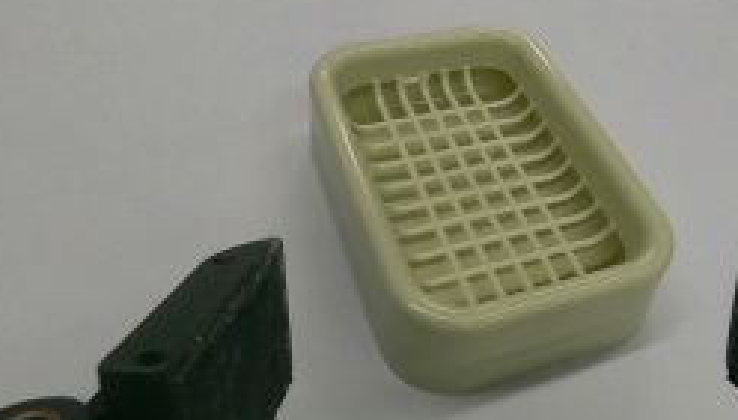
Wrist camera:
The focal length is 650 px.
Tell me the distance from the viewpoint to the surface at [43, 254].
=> Roughly 20.8 cm.
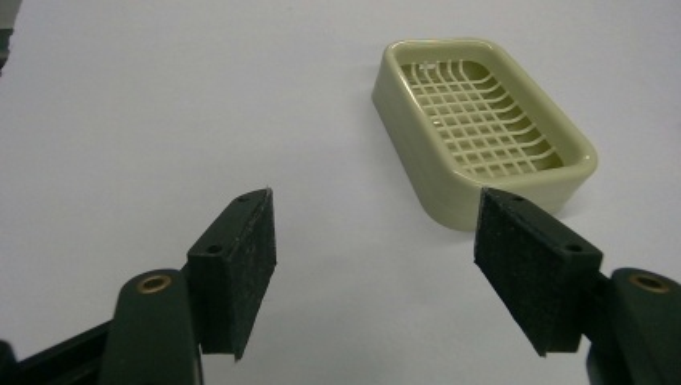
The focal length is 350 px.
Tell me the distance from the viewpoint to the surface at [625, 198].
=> Roughly 19.5 cm.
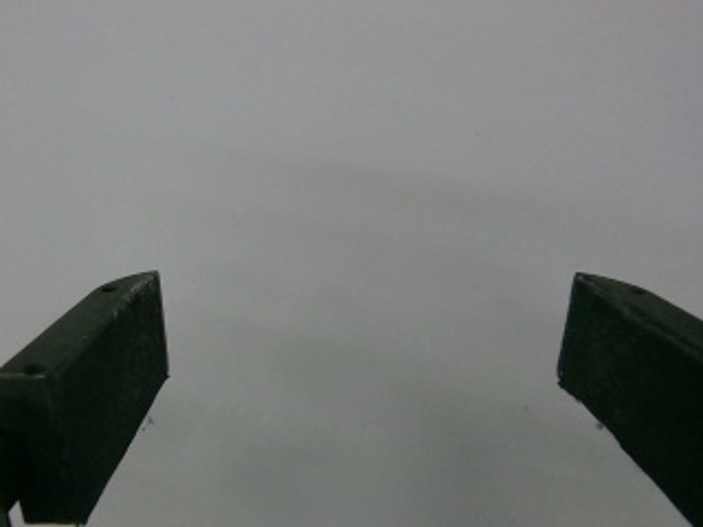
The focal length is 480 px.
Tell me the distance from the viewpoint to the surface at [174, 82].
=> Roughly 19.0 cm.
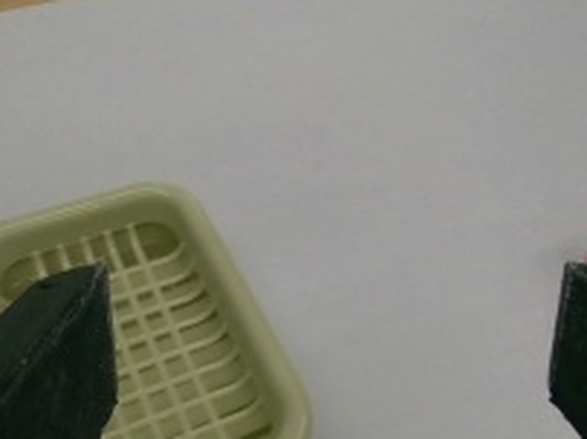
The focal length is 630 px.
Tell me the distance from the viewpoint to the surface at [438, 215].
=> Roughly 27.6 cm.
